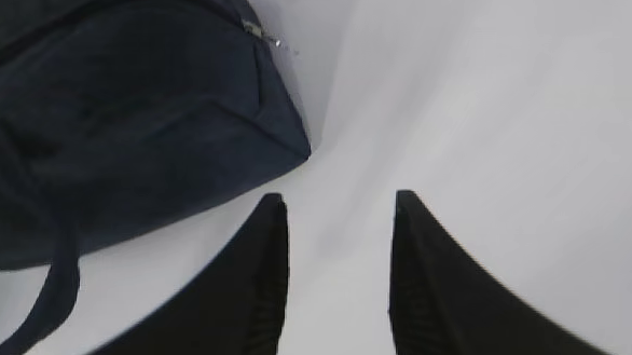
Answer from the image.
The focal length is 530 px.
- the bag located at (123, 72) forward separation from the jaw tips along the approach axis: 0.122 meters
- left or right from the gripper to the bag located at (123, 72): left
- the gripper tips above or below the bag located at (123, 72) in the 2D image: below
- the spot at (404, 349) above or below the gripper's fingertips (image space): below
